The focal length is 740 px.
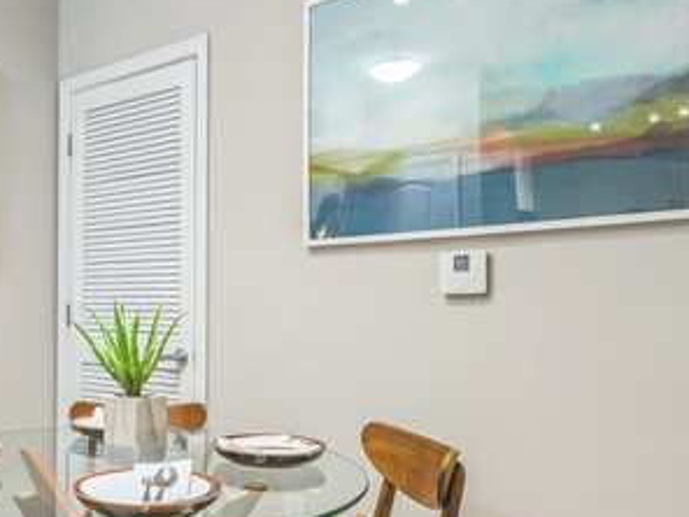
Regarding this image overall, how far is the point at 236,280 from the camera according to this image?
2.65 metres

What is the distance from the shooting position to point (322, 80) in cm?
248

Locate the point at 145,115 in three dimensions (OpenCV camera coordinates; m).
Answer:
(-0.81, -0.57, 2.93)

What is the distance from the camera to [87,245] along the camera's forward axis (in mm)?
3104

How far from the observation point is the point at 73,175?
315 centimetres

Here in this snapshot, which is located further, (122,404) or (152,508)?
(122,404)

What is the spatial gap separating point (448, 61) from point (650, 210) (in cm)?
70

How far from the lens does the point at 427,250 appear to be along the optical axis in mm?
2266

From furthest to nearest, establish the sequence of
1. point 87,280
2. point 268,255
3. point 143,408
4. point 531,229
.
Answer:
point 87,280
point 268,255
point 531,229
point 143,408

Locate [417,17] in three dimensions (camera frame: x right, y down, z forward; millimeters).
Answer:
(198, -703, 2314)

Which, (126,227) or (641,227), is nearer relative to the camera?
(641,227)

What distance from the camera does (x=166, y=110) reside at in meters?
2.87

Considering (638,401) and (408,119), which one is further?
(408,119)

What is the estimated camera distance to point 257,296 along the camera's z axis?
2601mm

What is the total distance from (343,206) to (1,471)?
4.30 ft

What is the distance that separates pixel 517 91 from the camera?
2132 millimetres

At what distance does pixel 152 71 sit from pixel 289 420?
4.88 feet

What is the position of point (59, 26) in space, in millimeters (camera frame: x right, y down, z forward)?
(-1287, -1042, 3249)

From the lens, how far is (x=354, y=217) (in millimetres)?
2382

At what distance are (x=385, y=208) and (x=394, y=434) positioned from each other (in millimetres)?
746

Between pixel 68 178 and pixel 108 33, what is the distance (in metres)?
0.63

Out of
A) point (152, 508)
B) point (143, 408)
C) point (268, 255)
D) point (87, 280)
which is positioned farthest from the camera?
point (87, 280)

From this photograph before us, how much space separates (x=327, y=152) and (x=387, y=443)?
100cm
